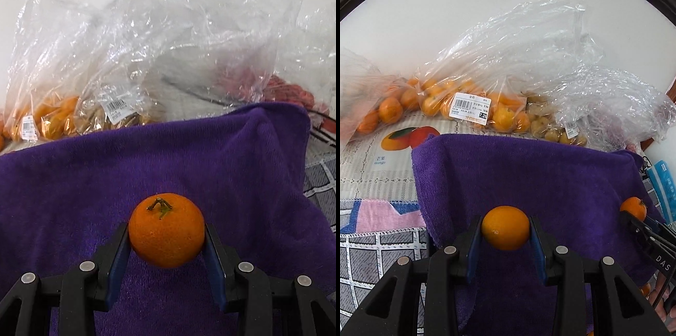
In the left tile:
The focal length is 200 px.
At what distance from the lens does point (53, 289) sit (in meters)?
0.062

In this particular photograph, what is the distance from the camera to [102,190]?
176mm

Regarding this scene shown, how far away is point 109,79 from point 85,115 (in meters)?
0.050

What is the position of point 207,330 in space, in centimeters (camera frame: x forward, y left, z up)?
(9.1, -2.4, -9.7)

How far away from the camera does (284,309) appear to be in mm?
59

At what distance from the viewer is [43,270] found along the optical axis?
129mm

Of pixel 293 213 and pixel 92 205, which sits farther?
pixel 92 205

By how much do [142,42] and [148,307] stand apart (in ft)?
0.738

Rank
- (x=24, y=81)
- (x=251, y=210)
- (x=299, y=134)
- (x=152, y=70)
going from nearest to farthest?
(x=251, y=210) < (x=299, y=134) < (x=152, y=70) < (x=24, y=81)

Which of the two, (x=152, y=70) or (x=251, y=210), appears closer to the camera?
(x=251, y=210)

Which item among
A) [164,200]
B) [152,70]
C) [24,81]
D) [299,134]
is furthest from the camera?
[24,81]

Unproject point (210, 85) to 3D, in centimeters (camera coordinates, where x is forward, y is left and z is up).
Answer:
(19.6, -4.4, 8.7)

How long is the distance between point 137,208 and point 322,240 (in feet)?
0.349

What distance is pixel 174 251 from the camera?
9.2 cm

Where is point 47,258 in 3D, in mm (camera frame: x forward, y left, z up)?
(136, 102, -75)

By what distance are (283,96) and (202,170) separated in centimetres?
13.8

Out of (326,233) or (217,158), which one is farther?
(217,158)

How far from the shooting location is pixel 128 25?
172 millimetres

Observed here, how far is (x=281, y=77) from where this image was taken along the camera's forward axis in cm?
22.1

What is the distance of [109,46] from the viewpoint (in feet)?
0.669

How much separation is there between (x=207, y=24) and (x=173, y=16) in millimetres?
31

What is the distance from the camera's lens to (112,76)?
197mm

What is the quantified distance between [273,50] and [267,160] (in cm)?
10.4
